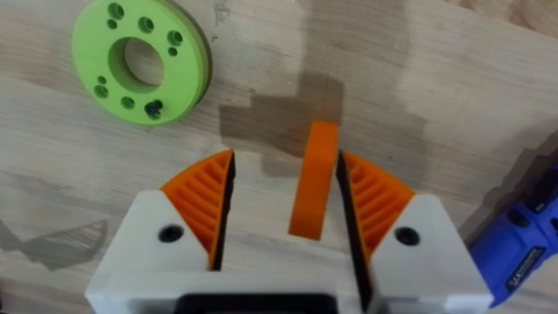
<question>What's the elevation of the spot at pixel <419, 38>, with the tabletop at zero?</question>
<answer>About 0.0 cm.</answer>
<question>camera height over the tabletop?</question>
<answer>About 23.2 cm.</answer>
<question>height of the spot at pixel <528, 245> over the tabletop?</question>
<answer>About 4.1 cm.</answer>
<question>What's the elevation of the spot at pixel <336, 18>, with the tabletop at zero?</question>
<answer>About 0.0 cm.</answer>
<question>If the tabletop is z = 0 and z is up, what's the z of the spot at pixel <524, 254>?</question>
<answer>About 4.2 cm.</answer>
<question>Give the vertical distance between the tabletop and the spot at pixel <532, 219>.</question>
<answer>About 3.4 cm.</answer>
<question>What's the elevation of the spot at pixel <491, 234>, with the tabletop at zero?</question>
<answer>About 2.1 cm.</answer>
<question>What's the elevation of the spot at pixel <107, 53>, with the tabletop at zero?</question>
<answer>About 2.2 cm.</answer>
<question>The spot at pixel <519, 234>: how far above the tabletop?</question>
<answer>About 3.6 cm.</answer>
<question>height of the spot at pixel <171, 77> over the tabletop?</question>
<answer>About 2.2 cm.</answer>
